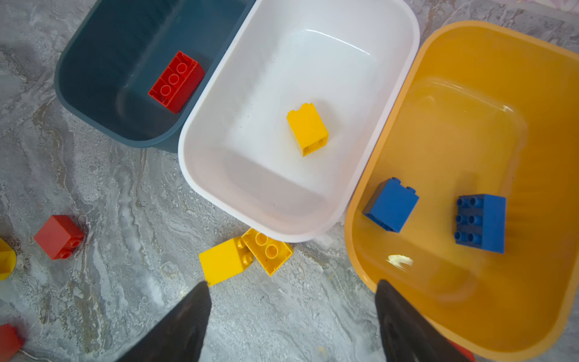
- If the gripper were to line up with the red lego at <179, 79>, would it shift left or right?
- Left.
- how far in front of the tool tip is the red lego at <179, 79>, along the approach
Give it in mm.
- 210 mm.
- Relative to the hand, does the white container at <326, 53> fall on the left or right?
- Right.
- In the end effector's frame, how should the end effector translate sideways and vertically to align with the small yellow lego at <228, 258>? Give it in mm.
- Left 60 mm, down 71 mm.
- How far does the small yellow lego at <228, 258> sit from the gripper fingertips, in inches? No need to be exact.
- 5 in.
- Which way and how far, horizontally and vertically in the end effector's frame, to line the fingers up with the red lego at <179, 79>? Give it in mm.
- Left 132 mm, up 74 mm.
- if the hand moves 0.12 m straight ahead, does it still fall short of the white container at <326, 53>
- Yep.
